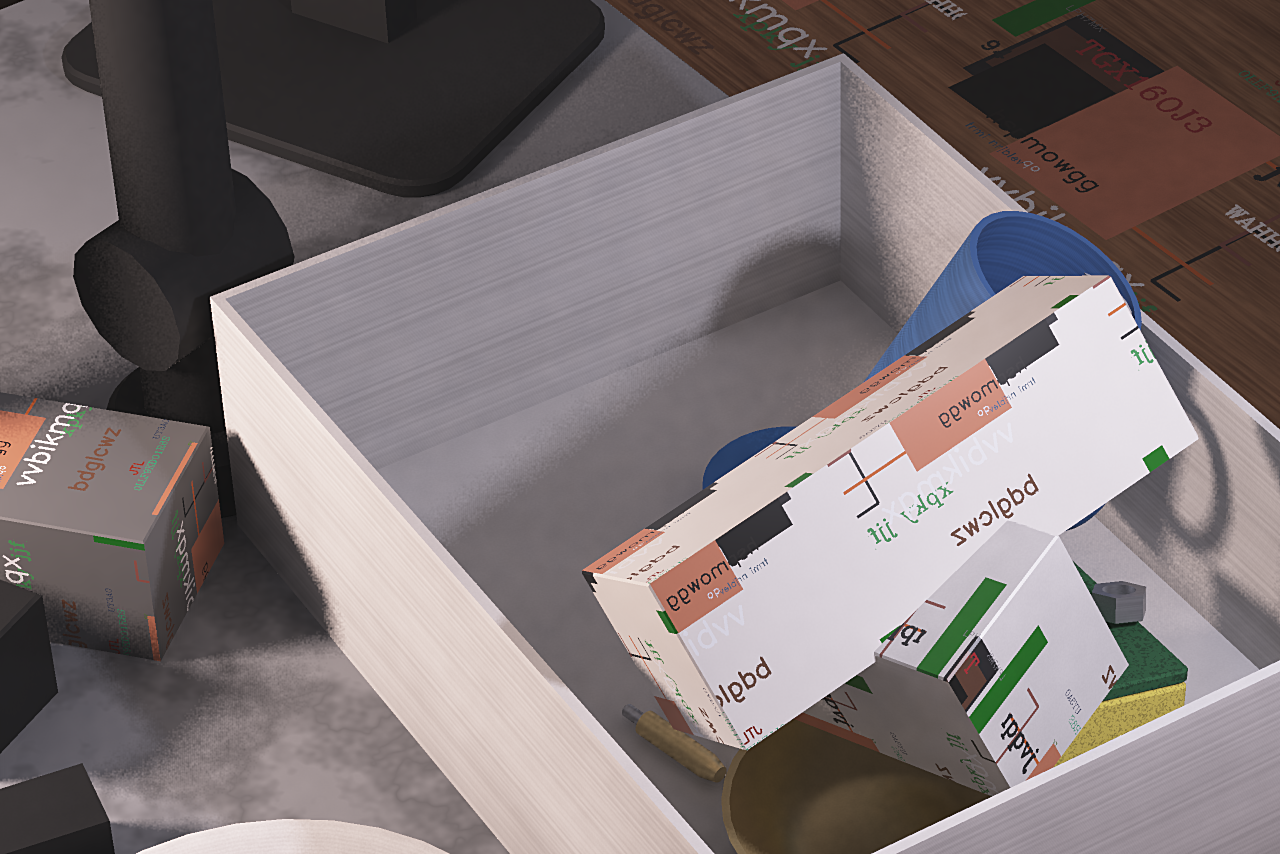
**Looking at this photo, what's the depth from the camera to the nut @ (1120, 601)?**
1.6 meters

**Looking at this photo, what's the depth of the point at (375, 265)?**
1.7 meters

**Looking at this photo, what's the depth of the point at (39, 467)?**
1.7 meters

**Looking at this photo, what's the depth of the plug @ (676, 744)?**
1.6 meters

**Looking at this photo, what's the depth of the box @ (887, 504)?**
1.5 meters

